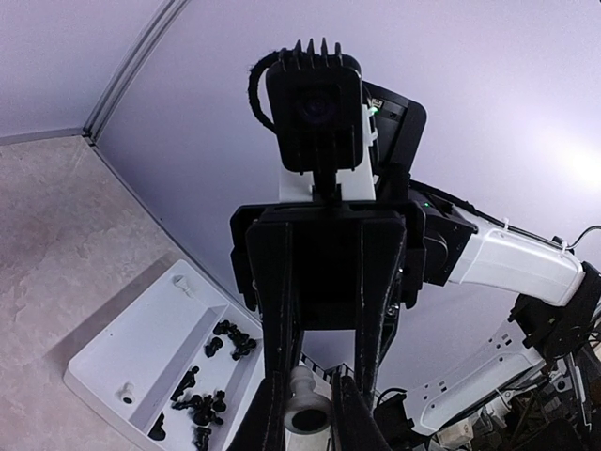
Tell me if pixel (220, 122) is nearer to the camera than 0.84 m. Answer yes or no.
yes
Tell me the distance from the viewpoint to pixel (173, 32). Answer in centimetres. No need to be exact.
about 53 cm
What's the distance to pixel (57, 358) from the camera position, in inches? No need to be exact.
about 10 in
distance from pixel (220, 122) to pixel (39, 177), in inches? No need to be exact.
about 13 in
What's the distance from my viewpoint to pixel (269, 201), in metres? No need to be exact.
about 0.59 m
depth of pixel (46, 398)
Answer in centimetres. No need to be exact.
about 22 cm
